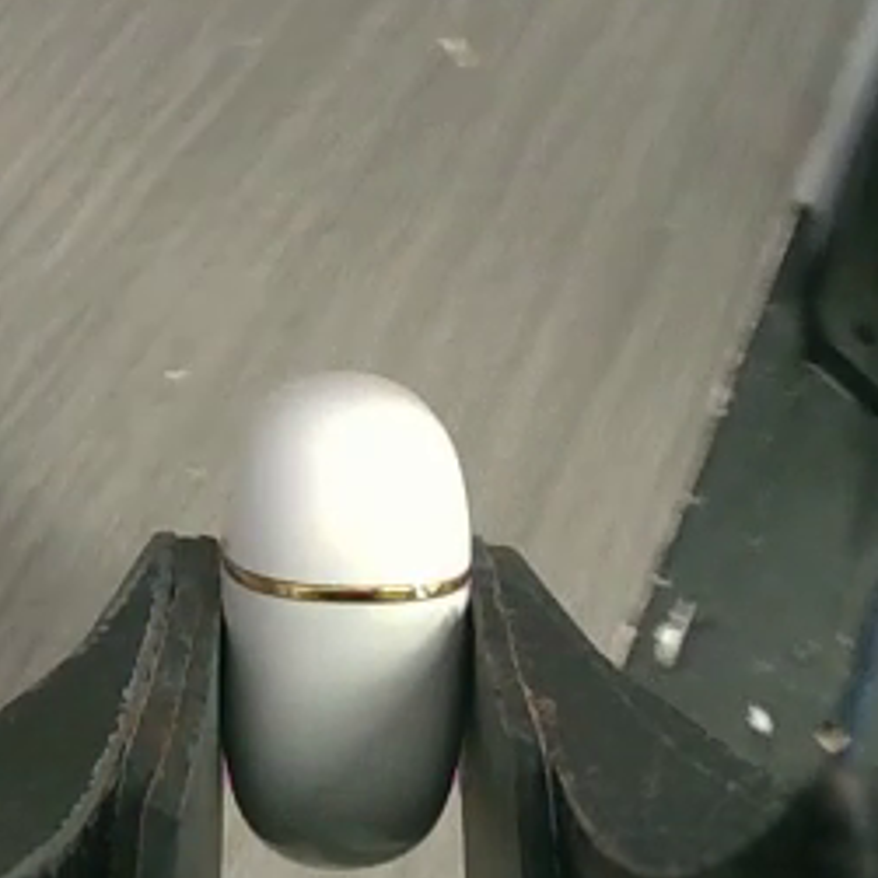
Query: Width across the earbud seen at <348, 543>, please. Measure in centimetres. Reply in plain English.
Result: Maybe 2.1 cm.
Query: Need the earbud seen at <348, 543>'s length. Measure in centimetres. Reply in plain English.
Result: I'd put the earbud seen at <348, 543> at 4.4 cm.
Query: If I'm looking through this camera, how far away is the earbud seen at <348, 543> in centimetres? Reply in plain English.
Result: I'd estimate 11.6 cm.
